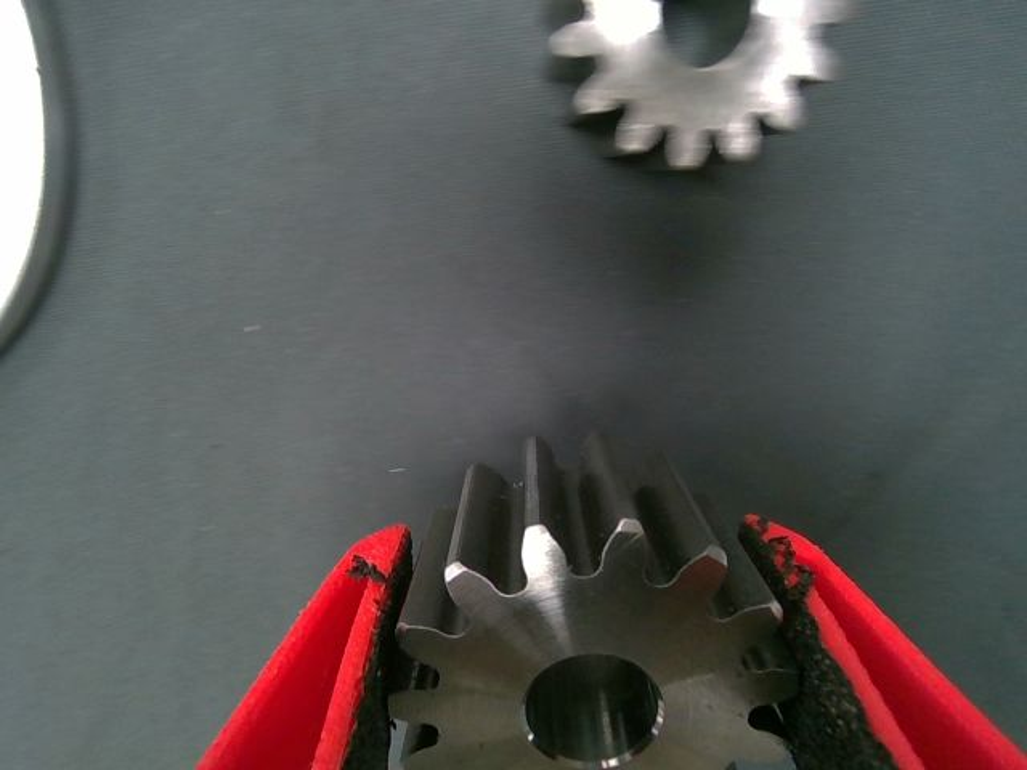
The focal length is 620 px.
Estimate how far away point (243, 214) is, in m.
0.107
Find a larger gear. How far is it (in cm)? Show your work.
Pixel: (586, 629)
Endpoints: (406, 603), (777, 603)
Apparent size = 777 − 406 = 371 px
True size ≈ 4.4 cm
Distance = focal length × true size ÷ apparent size = 620 × 4.4 ÷ 371 = 7.4 cm
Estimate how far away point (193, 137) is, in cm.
10.3
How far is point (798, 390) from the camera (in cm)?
12.6
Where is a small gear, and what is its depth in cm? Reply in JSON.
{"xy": [718, 103], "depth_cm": 10.3}
